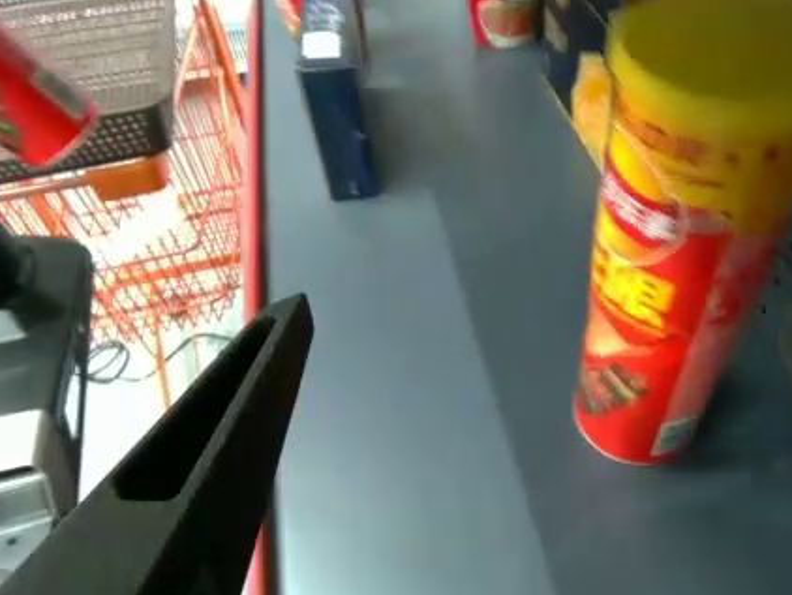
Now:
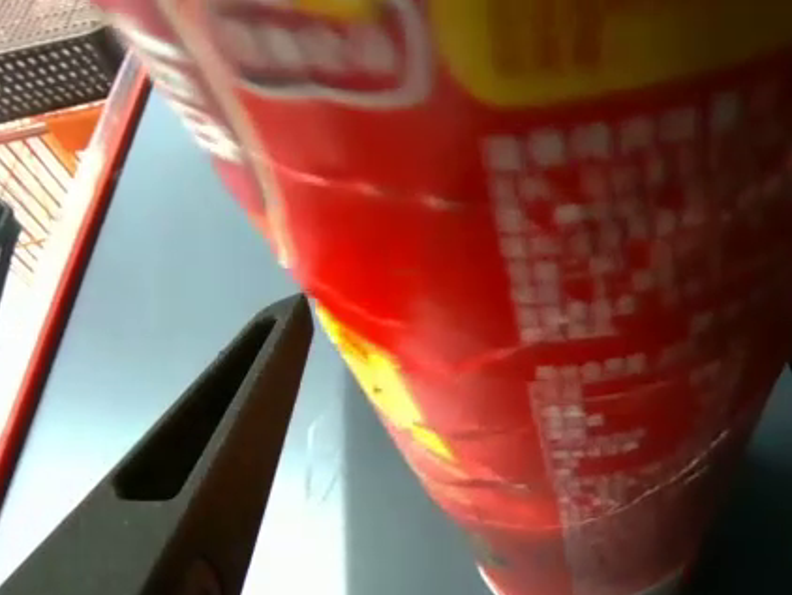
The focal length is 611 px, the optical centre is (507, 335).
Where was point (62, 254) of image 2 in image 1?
[246, 281]
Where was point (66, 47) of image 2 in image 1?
[121, 117]
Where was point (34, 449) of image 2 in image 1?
hidden
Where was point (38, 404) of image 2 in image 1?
hidden
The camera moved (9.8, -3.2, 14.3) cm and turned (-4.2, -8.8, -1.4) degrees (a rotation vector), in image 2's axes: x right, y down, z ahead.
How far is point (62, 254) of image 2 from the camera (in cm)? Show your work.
Same point in image 1: (246, 281)
Lens distortion: small
Without the rotation = (246, 281) rotated by (4.2, 8.8, 1.4) degrees = (351, 234)
Shift in x = 351 - 62 = 289 px
Pixels from centre = 351 - 507 = -156 px
Depth = (focal length * move right - pixels from centre * move ahead) / shift = (611 * 9.8 - (-156) * 14.3) / 289 = (5987.8 - (-2230.8)) / 289 = 8218.6 / 289 = 28.4 cm
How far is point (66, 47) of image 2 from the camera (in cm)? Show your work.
Same point in image 1: (121, 117)
Lens distortion: small
Without the rotation = (121, 117) rotated by (4.2, 8.8, 1.4) degrees = (238, 77)
Shift in x = 238 - 66 = 172 px
Pixels from centre = 238 - 507 = -269 px
Depth = (focal length * move right - pixels from centre * move ahead) / shift = (611 * 9.8 - (-269) * 14.3) / 172 = (5987.8 - (-3846.7)) / 172 = 9834.5 / 172 = 57.2 cm
